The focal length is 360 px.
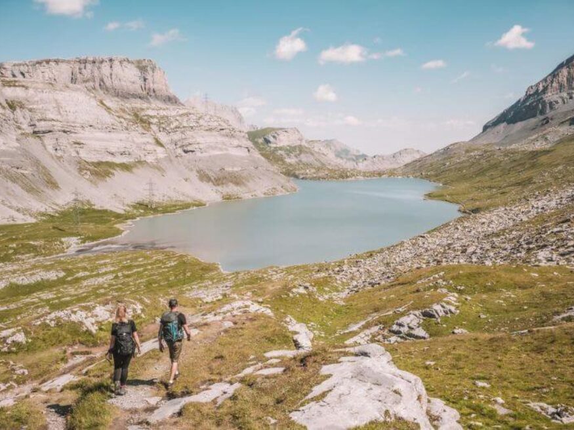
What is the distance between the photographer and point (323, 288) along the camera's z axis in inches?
2209

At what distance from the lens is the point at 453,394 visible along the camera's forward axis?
16.8 meters

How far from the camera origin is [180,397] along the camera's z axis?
16.5m

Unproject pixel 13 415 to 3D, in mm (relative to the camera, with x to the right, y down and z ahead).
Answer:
(-11349, 8324, 14945)

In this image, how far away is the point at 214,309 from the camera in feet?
120

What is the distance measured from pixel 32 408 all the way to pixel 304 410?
11924 mm

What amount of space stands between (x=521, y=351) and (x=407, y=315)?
39.8 ft

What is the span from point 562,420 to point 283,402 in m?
10.9

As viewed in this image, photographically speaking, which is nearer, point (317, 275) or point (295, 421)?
point (295, 421)

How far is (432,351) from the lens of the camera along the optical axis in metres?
24.0

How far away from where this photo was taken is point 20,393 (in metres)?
21.4

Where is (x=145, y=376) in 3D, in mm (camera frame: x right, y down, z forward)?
(-7590, 8674, 19315)

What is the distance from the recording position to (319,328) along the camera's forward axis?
3806 cm

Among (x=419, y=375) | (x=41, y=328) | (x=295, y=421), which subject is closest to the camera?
(x=295, y=421)

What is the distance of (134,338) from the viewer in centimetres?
1752

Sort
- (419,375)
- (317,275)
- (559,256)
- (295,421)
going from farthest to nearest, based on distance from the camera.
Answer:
1. (317,275)
2. (559,256)
3. (419,375)
4. (295,421)

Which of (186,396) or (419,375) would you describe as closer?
(186,396)

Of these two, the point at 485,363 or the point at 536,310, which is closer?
the point at 485,363

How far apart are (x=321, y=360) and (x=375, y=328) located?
16.8 m

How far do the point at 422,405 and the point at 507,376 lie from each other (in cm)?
756

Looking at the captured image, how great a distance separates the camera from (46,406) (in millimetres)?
16212

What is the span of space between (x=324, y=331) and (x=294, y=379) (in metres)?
21.4

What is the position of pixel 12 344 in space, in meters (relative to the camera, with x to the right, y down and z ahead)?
(-26.28, 12.41, 34.45)
